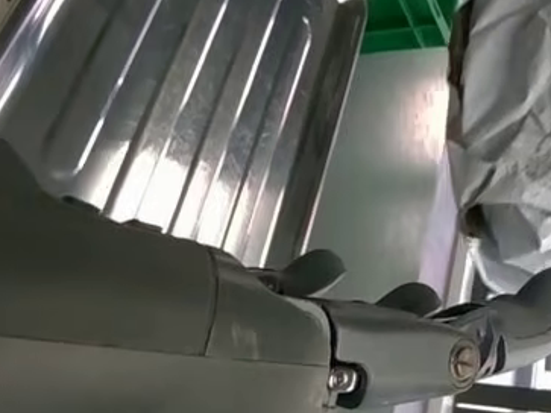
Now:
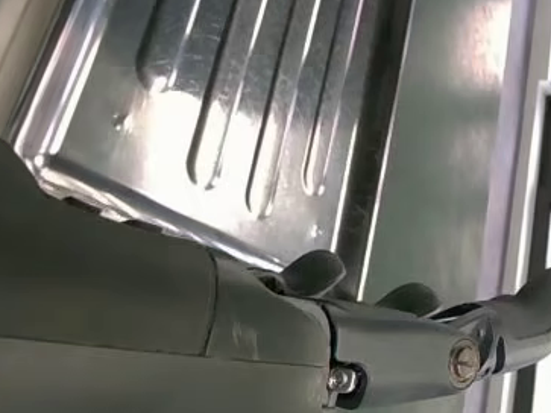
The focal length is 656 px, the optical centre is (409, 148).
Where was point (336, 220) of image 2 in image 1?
hidden
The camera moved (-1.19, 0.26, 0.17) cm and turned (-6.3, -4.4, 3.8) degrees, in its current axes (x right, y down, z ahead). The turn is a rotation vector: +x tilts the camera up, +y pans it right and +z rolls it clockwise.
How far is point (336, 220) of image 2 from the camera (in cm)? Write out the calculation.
Same point in image 1: hidden, so can't triangulate
Depth by eye ≈ 40.1 cm
